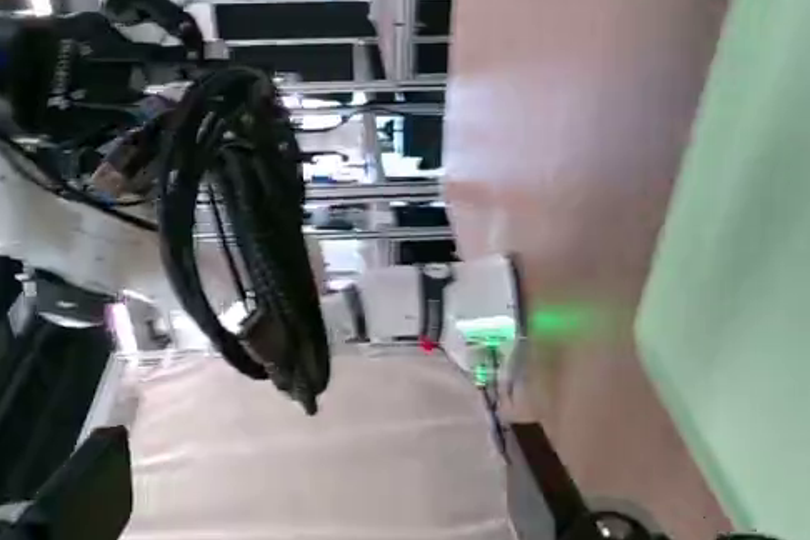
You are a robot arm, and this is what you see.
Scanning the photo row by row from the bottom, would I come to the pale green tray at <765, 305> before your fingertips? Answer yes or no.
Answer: no
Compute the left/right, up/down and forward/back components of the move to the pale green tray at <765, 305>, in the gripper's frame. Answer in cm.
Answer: right 26.5 centimetres, down 4.0 centimetres and forward 24.7 centimetres
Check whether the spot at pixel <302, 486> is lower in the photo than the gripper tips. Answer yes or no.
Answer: yes
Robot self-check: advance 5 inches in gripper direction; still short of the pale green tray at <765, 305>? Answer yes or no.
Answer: yes
